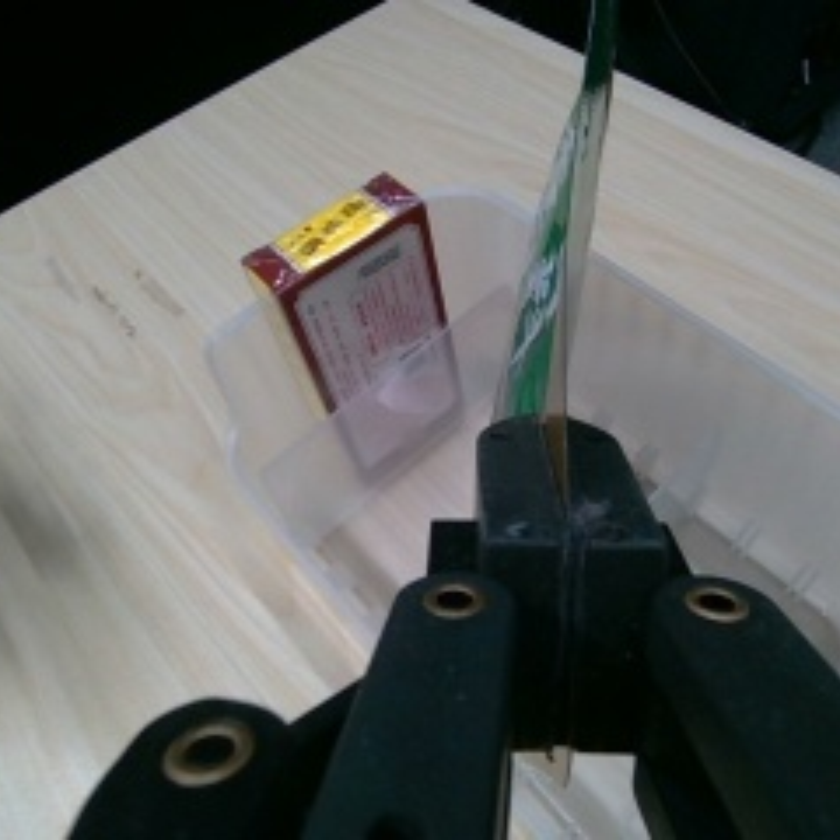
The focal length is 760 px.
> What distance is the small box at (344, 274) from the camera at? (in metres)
The camera is 0.244 metres from the small box at (344, 274).
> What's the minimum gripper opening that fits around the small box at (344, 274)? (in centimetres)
Roughly 6.1 centimetres.
